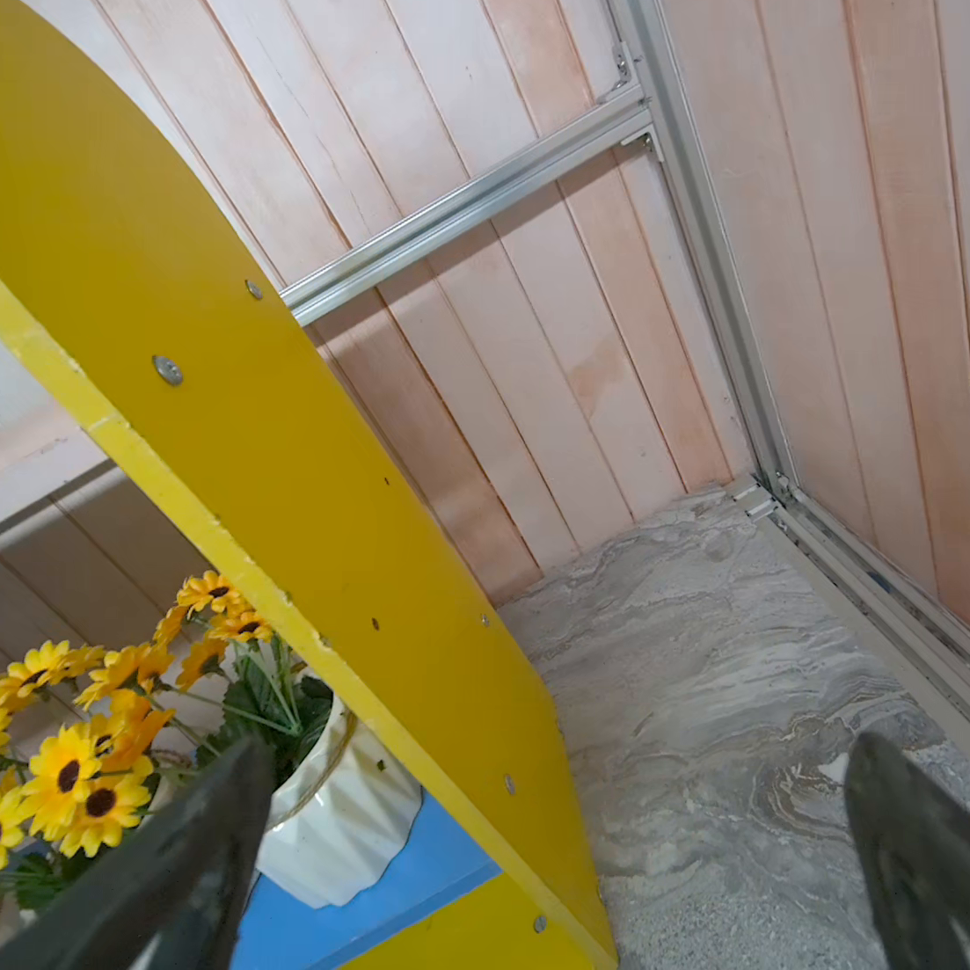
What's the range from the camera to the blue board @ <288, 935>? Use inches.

12.9

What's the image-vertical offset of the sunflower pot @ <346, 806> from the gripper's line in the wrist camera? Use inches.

8.3 down

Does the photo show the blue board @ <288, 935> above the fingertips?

no

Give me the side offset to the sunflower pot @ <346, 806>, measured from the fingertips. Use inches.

4.5 to the left

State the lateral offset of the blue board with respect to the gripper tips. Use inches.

6.0 to the left

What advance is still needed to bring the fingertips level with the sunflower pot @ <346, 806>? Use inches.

5.1

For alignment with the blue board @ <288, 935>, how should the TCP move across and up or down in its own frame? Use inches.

6.0 to the left, 11.4 down

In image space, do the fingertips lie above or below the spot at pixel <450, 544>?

below

